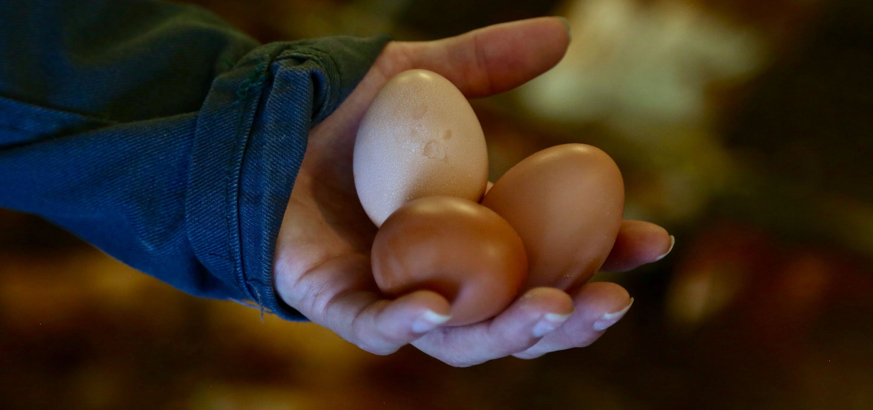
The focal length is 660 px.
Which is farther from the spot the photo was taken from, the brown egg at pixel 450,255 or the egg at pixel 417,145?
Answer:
egg
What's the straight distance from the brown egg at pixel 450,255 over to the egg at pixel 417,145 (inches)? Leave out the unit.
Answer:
2.2
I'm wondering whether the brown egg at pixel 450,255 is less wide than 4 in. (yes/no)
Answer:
Yes.
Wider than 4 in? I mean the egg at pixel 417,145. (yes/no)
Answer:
No.
